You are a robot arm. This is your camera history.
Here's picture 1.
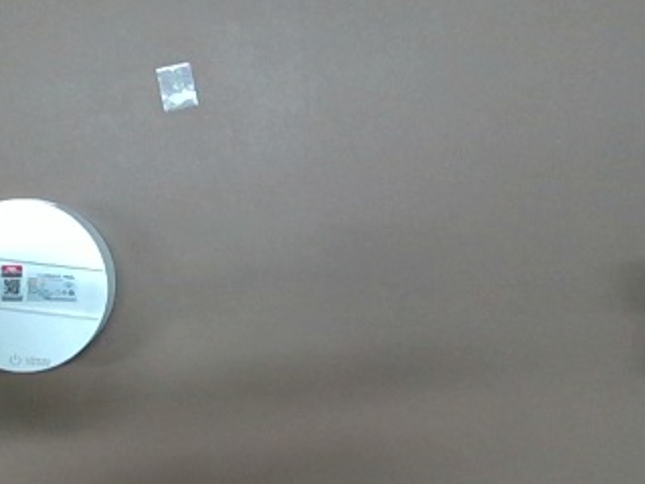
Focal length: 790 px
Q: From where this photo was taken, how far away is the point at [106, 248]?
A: 54.0 centimetres
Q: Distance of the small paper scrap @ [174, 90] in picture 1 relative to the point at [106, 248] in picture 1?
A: 12.0 centimetres
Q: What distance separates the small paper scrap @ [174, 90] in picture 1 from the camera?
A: 54.3 centimetres
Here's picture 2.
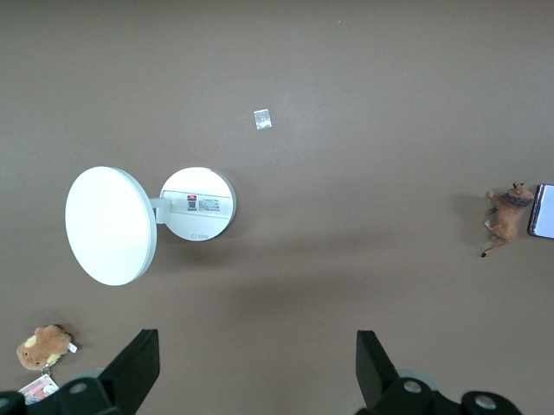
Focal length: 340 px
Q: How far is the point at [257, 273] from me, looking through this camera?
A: 57.1 centimetres
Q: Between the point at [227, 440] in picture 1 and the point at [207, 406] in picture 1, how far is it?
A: 2.9 centimetres
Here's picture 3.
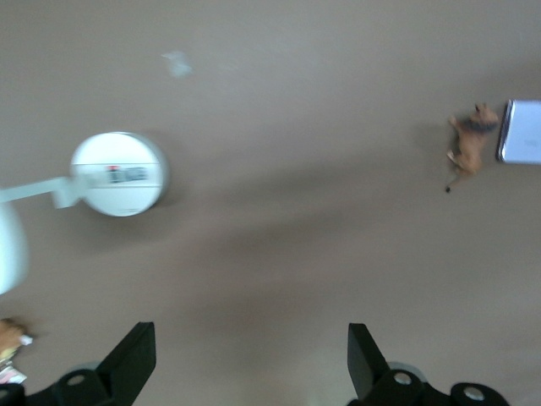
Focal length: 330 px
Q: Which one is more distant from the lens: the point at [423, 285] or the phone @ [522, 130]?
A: the point at [423, 285]
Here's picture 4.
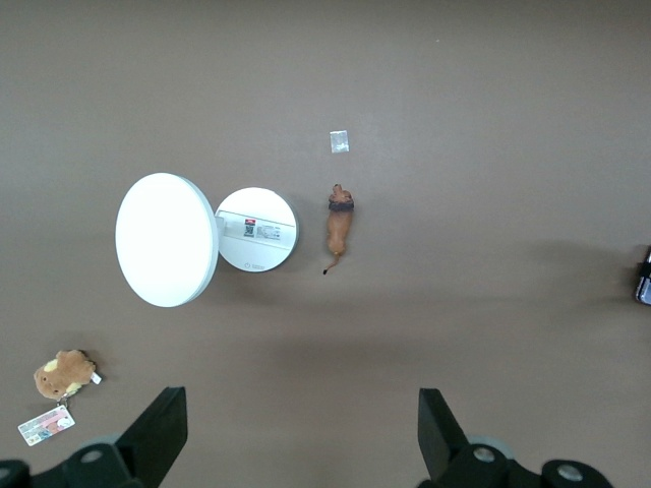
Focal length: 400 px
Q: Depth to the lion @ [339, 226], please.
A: 52.1 centimetres
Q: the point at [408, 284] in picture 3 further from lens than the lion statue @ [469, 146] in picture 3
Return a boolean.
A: true
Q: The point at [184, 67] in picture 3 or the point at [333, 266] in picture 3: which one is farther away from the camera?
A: the point at [333, 266] in picture 3
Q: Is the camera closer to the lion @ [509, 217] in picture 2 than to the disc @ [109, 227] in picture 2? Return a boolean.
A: false
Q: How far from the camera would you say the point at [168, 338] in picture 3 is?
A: 56.1 centimetres
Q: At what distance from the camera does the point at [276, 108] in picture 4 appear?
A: 55.9 centimetres
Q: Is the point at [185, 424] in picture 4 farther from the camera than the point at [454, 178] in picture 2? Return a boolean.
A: false
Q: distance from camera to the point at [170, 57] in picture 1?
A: 54.2 centimetres
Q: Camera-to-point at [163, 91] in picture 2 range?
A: 53.8 centimetres
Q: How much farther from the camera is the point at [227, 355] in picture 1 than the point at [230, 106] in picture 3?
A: 9.4 centimetres
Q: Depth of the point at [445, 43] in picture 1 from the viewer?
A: 56.6 centimetres
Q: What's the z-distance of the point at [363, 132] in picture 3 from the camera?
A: 47.4 centimetres
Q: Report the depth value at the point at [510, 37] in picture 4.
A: 53.7 centimetres
